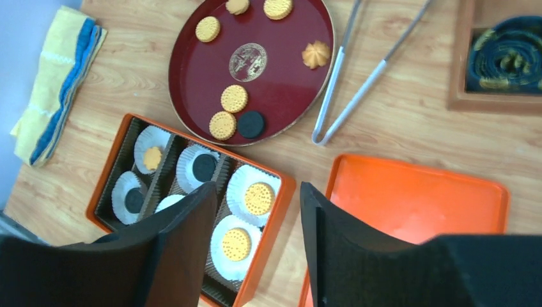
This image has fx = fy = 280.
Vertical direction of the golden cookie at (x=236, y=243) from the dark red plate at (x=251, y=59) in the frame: down
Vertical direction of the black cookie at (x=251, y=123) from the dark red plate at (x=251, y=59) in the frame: down
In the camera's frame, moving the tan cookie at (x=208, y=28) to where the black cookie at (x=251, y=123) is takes 84 mm to the right, 180 mm down and 67 mm back.
